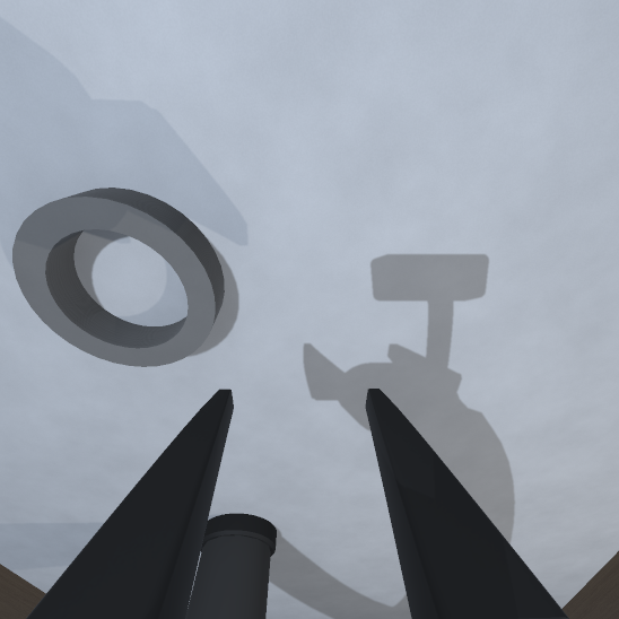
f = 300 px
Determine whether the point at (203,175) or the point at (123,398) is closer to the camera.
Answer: The point at (203,175).
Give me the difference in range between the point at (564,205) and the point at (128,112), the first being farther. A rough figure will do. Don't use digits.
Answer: Twenty-six millimetres.
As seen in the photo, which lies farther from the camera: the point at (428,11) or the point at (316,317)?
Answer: The point at (316,317).
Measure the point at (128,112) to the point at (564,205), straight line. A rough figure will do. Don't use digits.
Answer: Two hundred thirty-seven millimetres.
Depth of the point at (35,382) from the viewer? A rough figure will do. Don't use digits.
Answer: Two hundred thirty-nine millimetres.
